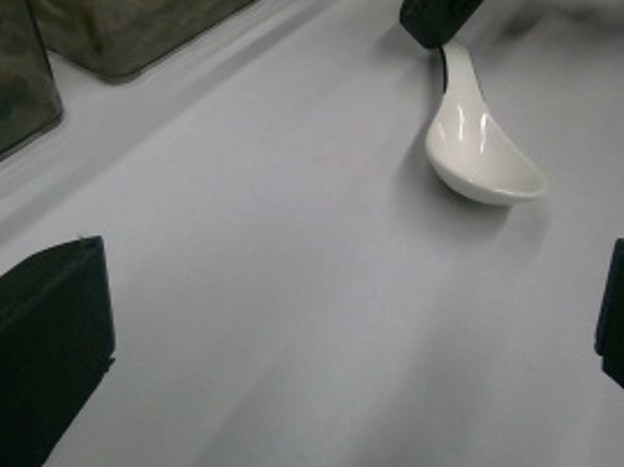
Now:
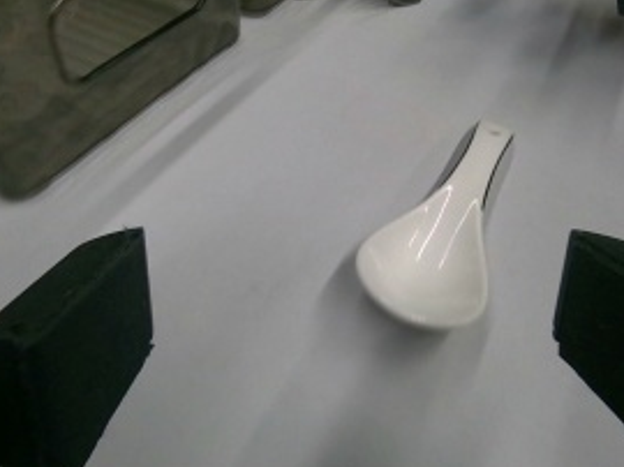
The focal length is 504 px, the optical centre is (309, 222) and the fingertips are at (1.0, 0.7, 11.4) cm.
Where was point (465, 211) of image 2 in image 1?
[481, 116]
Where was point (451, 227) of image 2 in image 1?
[476, 127]
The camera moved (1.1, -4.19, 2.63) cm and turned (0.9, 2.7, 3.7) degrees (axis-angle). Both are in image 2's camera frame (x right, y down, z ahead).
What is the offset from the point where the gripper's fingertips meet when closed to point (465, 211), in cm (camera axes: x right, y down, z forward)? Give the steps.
In image 1: (481, 116)
Lens distortion: small
Corrected for the turn = (481, 116) rotated by (-0.9, -2.7, -3.7) degrees = (448, 116)
Disparity in y = 116 - 211 = -95 px
Pixels from centre = 116 - 222 = -106 px
Depth = (focal length × move down - pixels from centre × move ahead) / disparity = (504 × (-4.19) - (-106) × 2.63) / (-95) = (-2111.76 - (-278.78)) / (-95) = -1832.98 / (-95) = 19.3 cm
Right of the camera = (x - centre x) × depth / focal length = (465 - 309) × 19.3 / 504 = 6.0 cm
Down from the camera = (y - centre y) × depth / focal length = (211 - 222) × 19.3 / 504 = -0.4 cm
Offset = (right, down, depth) - fingertips = (6.0, -0.4, 19.3) - (1.0, 0.7, 11.4) = (5.0, -1.1, 7.9) cm
Between the fingers? no
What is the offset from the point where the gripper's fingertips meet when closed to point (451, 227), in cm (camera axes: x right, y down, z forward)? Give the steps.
In image 1: (476, 127)
Lens distortion: small
Corrected for the turn = (476, 127) rotated by (-0.9, -2.7, -3.7) degrees = (444, 127)
Disparity in y = 127 - 227 = -100 px
Pixels from centre = 127 - 222 = -95 px
Depth = (focal length × move down - pixels from centre × move ahead) / disparity = (504 × (-4.19) - (-95) × 2.63) / (-100) = (-2111.76 - (-249.85)) / (-100) = -1861.91 / (-100) = 18.6 cm
Right of the camera = (x - centre x) × depth / focal length = (451 - 309) × 18.6 / 504 = 5.2 cm
Down from the camera = (y - centre y) × depth / focal length = (227 - 222) × 18.6 / 504 = 0.2 cm
Offset = (right, down, depth) - fingertips = (5.2, 0.2, 18.6) - (1.0, 0.7, 11.4) = (4.2, -0.5, 7.2) cm
Between the fingers? no
